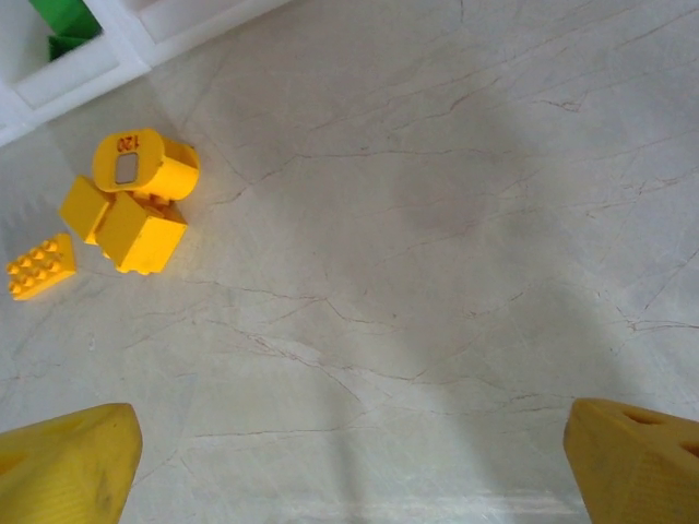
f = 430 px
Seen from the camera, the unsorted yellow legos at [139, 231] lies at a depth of 10.1 inches.
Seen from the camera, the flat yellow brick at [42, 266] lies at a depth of 12.7 inches.
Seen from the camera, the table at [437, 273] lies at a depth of 8.4 inches.
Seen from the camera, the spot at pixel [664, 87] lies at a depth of 7.1 inches.
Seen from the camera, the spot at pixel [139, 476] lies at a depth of 10.9 inches.
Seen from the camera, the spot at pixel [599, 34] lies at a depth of 7.6 inches.
